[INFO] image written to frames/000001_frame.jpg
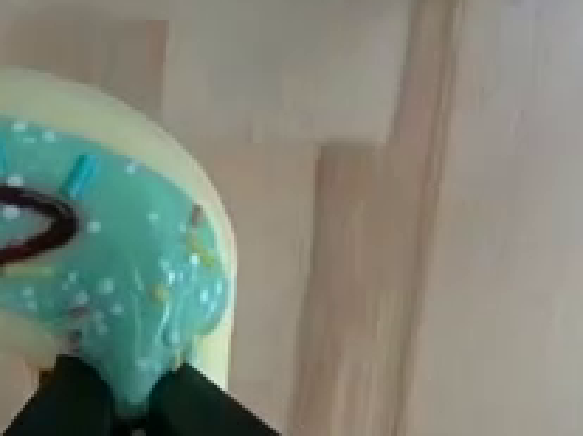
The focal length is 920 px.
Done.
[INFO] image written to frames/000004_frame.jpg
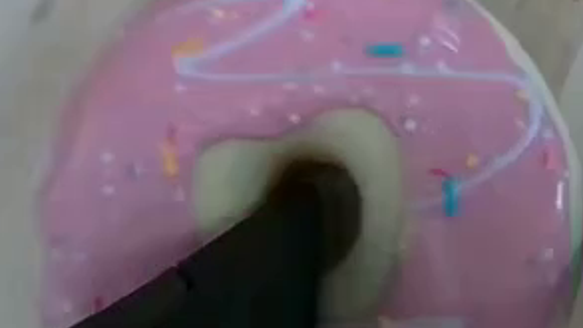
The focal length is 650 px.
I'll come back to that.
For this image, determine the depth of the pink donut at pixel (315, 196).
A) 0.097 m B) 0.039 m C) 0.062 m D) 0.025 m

A)

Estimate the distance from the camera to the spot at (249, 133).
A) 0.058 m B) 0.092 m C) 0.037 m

B)

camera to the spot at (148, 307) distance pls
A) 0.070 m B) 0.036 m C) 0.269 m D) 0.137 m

A)

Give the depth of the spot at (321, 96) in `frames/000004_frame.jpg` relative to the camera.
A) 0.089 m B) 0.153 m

A)

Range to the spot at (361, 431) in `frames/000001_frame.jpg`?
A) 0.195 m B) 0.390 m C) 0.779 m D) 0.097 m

A)

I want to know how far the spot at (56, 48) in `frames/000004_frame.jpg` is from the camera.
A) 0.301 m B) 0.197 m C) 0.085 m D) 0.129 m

D)

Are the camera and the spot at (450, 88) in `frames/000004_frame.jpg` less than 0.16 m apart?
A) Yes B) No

A)

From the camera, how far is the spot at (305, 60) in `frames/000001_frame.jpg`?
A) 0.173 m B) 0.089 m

A)

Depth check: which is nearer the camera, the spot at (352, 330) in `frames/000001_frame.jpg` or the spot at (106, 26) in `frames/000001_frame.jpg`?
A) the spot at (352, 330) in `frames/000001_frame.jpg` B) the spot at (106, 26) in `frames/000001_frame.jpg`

B)

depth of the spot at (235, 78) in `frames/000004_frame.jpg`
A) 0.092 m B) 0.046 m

A)

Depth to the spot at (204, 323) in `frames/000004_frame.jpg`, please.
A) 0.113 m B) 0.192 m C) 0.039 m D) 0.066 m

D)

